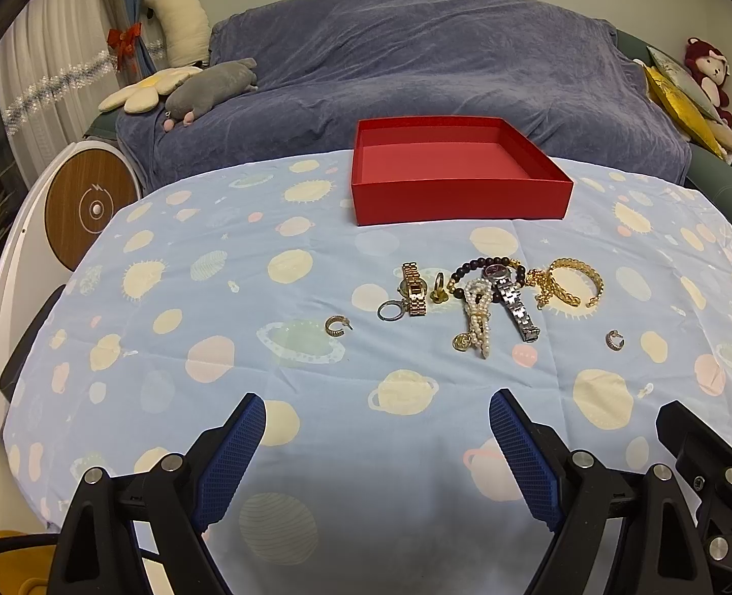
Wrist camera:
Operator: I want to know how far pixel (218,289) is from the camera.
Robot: Its depth is about 0.281m.
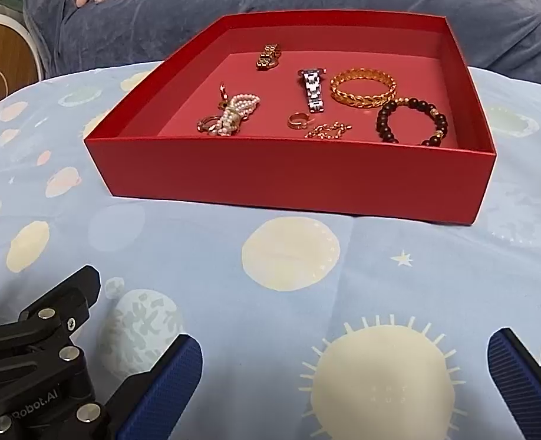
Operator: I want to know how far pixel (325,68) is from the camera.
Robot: Its depth is about 0.326m.
